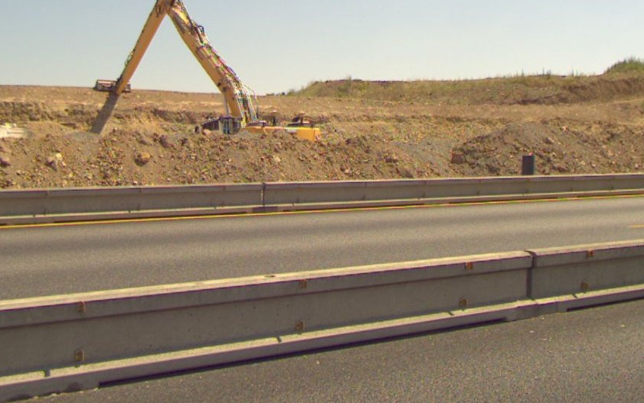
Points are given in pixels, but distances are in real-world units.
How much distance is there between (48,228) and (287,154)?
10.2m

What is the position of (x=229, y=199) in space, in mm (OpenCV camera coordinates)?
(-1588, -39, 12711)

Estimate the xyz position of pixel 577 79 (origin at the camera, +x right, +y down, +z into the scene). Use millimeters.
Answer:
(27202, -12639, 81408)

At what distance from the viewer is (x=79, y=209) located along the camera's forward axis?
11.2 m

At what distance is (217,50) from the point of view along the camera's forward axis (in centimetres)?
3236

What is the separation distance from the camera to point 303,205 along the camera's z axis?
43.3ft

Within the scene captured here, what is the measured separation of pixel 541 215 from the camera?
12624 mm

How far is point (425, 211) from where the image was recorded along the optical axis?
12818 millimetres

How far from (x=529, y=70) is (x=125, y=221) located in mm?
75123

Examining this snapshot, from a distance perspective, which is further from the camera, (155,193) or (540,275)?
(155,193)

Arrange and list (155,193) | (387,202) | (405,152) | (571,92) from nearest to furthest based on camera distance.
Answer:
1. (155,193)
2. (387,202)
3. (405,152)
4. (571,92)

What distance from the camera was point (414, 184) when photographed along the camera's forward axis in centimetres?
1514

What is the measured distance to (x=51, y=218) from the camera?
10.5m

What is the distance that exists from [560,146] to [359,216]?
16384mm

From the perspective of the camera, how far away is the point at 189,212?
1191 centimetres

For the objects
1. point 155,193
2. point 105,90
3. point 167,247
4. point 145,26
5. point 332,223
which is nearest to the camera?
point 167,247

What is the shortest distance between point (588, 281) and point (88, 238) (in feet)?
18.5

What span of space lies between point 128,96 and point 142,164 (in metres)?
25.0

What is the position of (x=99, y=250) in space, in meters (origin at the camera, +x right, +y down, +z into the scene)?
(-2.52, 0.53, 8.36)

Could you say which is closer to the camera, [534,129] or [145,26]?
[534,129]

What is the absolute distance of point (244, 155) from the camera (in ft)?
61.3

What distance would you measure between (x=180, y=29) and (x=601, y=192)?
22.4 m

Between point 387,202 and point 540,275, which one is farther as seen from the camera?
point 387,202
